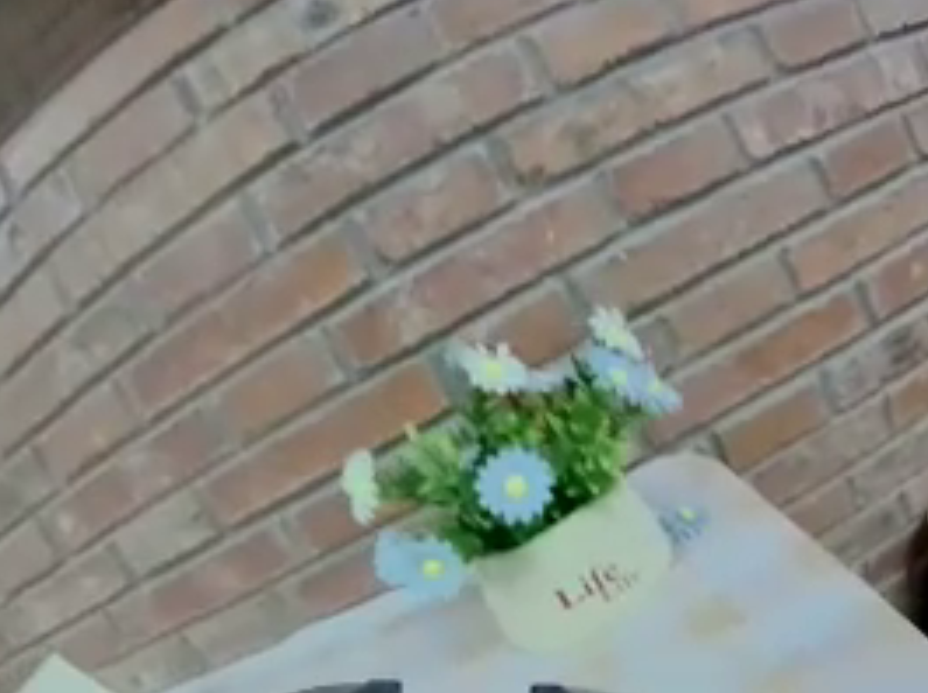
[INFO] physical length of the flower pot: 4.6 in
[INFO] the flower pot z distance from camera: 11.6 in
